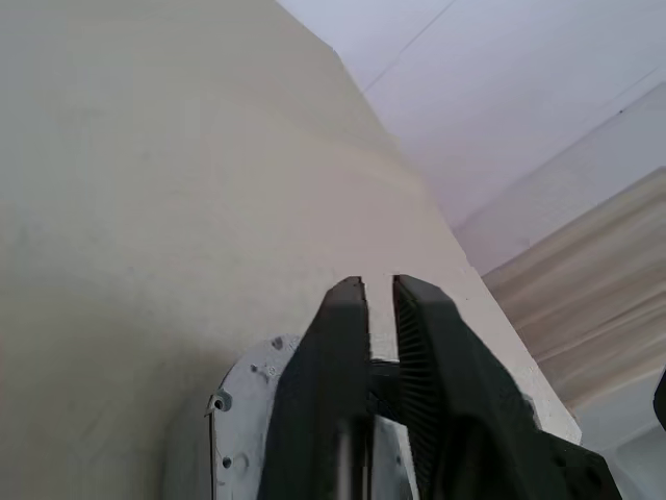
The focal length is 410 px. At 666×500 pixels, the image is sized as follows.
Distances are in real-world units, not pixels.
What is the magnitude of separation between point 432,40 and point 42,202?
78.5 cm

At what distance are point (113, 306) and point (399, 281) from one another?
0.110 meters

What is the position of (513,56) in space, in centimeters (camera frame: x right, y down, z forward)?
(38.2, -41.9, 85.8)

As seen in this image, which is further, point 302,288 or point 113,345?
point 302,288

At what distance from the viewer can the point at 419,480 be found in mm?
69

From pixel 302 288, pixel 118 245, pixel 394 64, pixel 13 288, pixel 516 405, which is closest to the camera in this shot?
pixel 516 405

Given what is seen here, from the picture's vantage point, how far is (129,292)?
155 mm

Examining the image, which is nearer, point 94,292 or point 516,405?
point 516,405

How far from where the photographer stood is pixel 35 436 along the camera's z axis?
10.9 centimetres

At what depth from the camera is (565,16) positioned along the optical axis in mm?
825

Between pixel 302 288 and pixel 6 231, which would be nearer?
pixel 6 231

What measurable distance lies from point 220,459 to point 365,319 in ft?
0.246

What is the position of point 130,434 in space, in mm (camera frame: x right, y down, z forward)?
(-63, 56, 126)

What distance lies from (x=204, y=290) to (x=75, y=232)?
0.184 feet

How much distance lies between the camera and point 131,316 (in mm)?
150

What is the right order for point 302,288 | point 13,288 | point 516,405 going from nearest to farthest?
point 516,405 < point 13,288 < point 302,288

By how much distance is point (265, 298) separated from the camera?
215 millimetres

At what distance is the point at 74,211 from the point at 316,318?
129 mm

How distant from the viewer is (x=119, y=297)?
151mm

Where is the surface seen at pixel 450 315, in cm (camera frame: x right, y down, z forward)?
(2.2, 1.1, 7.6)

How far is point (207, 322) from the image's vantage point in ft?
0.576

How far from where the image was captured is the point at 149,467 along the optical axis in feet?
0.408
